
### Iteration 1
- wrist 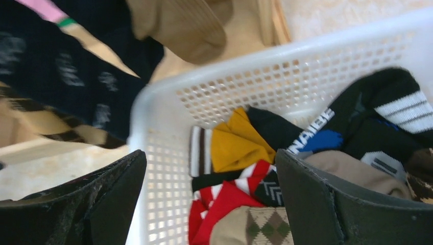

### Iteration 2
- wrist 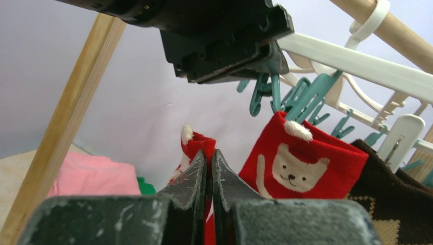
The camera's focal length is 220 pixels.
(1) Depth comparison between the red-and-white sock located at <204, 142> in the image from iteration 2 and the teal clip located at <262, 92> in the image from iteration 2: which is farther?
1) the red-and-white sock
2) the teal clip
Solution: 2)
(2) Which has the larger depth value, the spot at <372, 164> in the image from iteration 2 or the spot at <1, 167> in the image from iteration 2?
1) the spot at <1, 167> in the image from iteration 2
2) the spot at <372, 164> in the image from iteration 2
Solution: 1)
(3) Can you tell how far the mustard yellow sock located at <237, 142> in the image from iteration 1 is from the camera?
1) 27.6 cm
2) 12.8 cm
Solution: 1)
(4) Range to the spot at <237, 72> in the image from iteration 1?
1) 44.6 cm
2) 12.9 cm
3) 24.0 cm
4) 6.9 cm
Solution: 3)
